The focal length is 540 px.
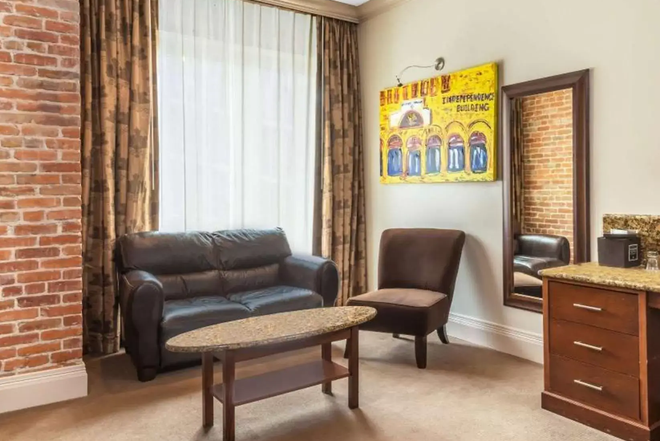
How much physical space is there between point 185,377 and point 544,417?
2321mm

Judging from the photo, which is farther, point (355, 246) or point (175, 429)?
point (355, 246)

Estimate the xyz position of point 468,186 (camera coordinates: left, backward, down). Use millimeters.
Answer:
(-1140, -4237, -275)

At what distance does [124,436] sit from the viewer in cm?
298

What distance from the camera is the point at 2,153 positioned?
3.36 meters

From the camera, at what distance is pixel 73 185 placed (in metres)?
3.56

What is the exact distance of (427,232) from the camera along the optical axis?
4350mm

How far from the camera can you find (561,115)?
3.42m

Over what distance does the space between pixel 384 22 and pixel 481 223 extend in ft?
7.28

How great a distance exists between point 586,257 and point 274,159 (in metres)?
2.89

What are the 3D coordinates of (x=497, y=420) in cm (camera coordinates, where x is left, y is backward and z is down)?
(-91, -284, 107)

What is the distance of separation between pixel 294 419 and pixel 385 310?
41.5 inches

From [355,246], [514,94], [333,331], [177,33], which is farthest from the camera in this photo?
[355,246]

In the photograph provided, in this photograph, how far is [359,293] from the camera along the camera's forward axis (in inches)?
218

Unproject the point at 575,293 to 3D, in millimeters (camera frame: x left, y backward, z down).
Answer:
(-1304, -2706, 385)

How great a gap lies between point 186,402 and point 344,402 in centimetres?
93

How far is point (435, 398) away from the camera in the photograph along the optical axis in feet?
10.5

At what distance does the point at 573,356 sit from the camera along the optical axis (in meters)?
2.73

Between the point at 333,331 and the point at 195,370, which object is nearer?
the point at 333,331

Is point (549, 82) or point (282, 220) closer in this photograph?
point (549, 82)

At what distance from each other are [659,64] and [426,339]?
248 centimetres

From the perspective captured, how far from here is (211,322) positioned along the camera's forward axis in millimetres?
3792

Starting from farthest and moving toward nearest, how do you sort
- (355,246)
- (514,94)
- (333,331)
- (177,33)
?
(355,246) > (177,33) > (514,94) > (333,331)
